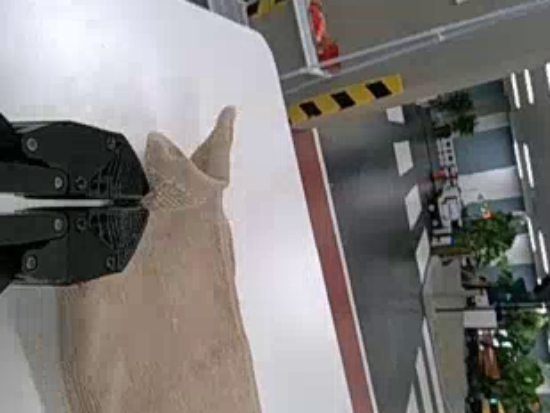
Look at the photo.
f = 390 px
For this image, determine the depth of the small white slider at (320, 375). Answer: no small white slider in this image
towel visible? Answer: yes
